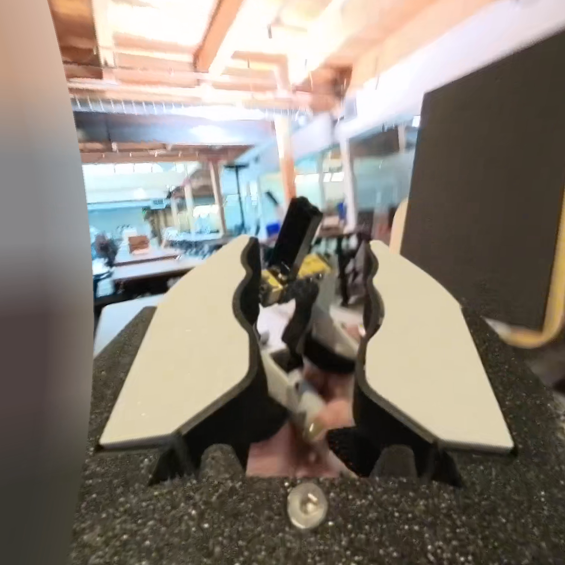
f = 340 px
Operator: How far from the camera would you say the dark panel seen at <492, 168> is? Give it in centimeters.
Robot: Roughly 51.7 cm from the viewpoint.
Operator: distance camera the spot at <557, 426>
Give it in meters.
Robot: It's roughly 0.061 m from the lens.
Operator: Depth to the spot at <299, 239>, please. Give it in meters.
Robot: Approximately 0.176 m.
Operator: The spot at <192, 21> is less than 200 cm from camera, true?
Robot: Nope
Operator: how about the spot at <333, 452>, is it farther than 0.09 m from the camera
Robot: Yep
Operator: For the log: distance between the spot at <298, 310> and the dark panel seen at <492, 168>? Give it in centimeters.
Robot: The distance is about 46.8 cm.
